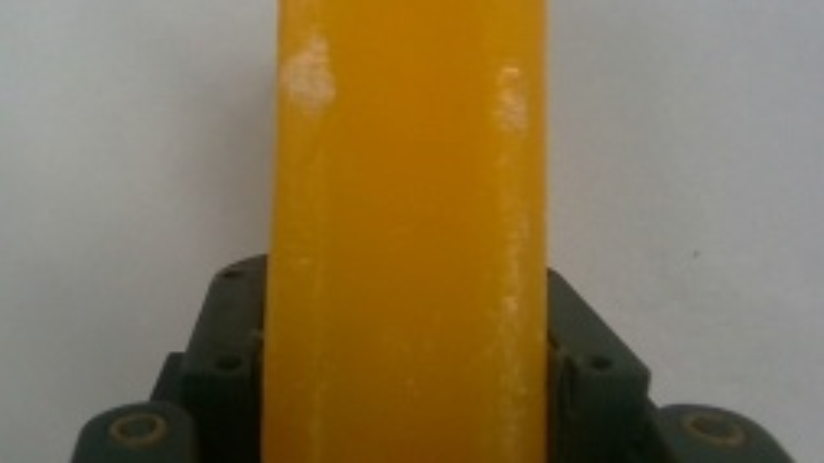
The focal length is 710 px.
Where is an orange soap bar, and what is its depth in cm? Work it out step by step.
Position in the image: (405, 311)
Endpoints: (271, 273), (542, 273)
Size in the image = 542 − 271 = 271 px
Actual size ≈ 2.8 cm
Depth = focal length × actual size ÷ size in the image = 710 × 2.8 ÷ 271 = 7.3 cm
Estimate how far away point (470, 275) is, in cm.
7.2
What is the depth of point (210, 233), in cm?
14.1
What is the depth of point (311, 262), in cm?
7.4
